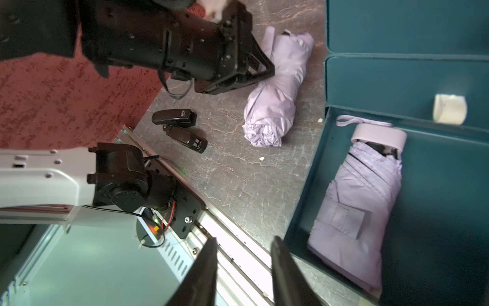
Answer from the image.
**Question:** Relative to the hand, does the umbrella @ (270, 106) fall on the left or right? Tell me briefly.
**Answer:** Going by the photo, right.

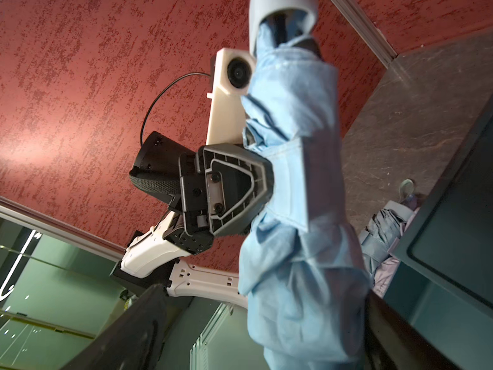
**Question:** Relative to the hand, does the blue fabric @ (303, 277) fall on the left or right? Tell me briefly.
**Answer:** Going by the photo, right.

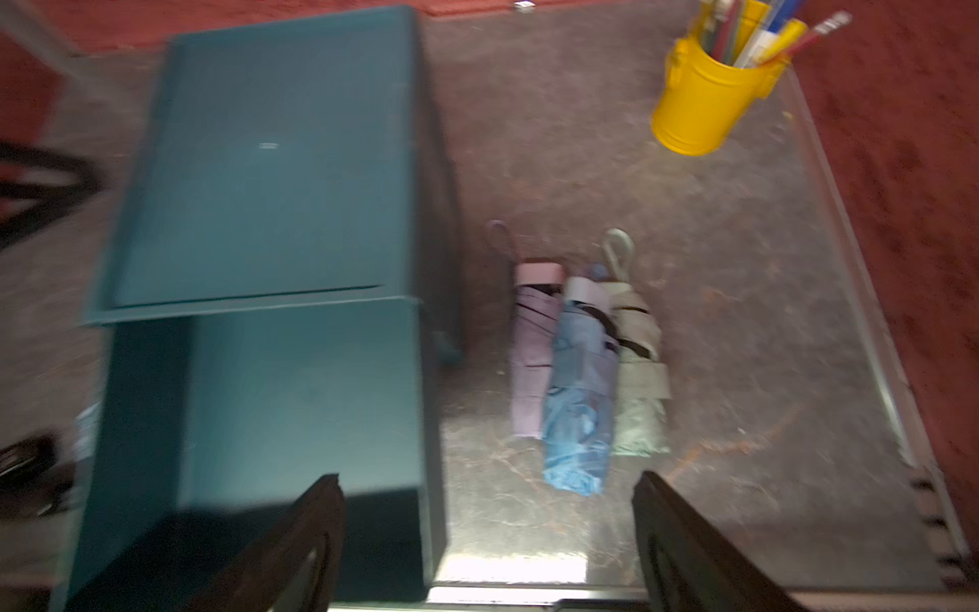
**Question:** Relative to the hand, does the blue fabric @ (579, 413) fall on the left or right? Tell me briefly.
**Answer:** Going by the photo, right.

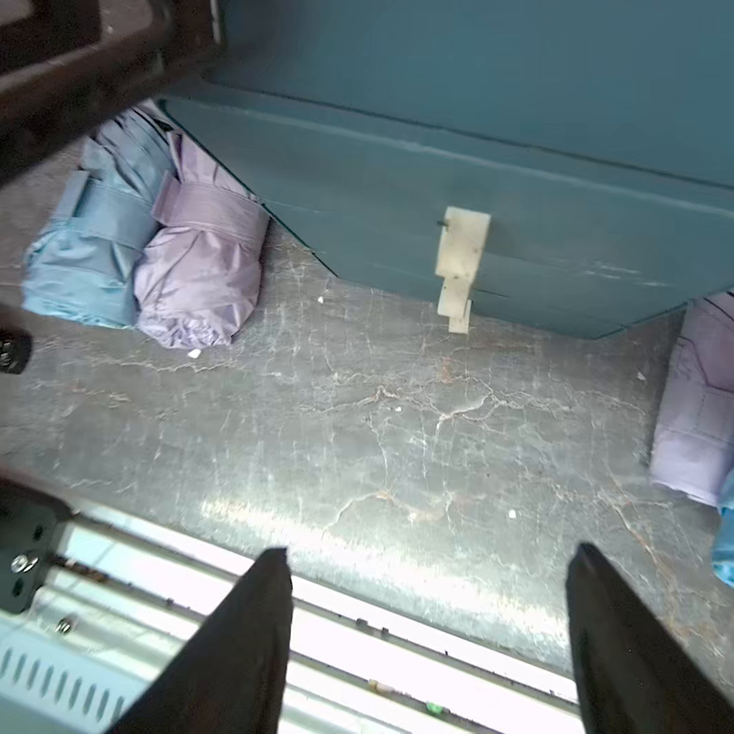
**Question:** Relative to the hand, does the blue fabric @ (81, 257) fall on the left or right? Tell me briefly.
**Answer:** Going by the photo, left.

